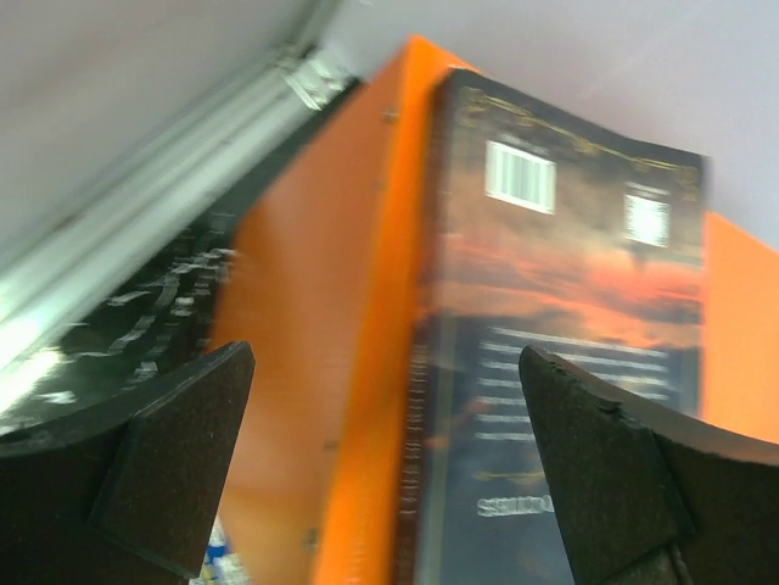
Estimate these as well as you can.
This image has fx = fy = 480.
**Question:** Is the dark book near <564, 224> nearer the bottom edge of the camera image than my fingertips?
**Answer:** No.

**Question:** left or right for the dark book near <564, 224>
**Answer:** Right.

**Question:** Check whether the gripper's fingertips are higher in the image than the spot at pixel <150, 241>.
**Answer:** No.

